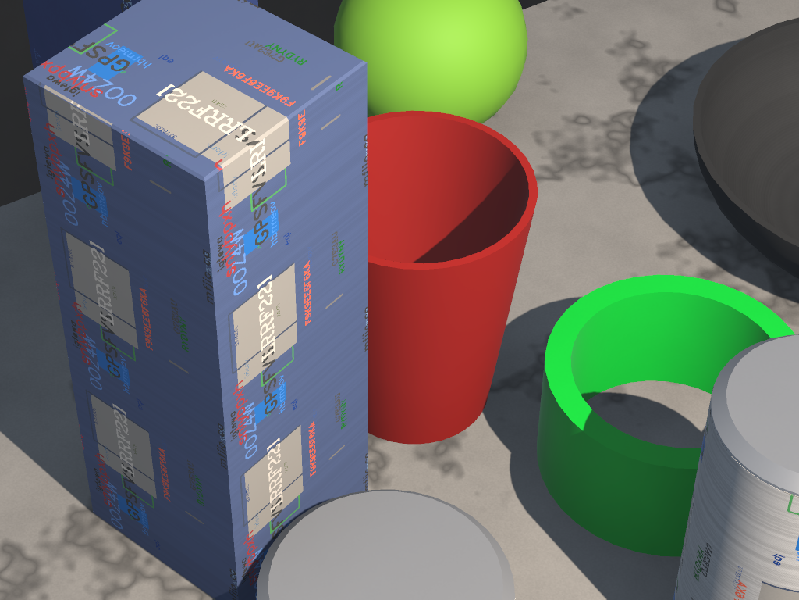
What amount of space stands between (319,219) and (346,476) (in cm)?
13.0

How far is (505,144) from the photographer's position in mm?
675

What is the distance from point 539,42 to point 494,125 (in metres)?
0.07

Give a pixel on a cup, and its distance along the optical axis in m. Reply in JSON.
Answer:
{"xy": [441, 306], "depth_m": 0.646}

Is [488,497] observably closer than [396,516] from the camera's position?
No

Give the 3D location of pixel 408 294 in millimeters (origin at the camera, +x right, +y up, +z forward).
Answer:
(3, 2, 640)

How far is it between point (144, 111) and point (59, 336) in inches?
9.19

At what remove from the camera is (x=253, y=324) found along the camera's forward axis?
56.9cm

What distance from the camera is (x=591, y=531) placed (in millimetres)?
680

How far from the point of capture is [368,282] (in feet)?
2.10

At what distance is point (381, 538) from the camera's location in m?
0.63

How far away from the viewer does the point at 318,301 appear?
1.948 ft

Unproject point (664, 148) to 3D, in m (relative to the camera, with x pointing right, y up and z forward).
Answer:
(0.116, 0.066, 0.833)

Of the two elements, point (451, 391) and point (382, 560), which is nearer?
point (382, 560)

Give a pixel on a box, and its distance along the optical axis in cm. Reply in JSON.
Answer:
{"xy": [209, 274], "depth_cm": 53.9}

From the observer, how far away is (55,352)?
741mm

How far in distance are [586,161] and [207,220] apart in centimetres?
33.4

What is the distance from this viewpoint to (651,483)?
0.65m

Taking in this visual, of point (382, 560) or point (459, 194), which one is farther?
point (459, 194)
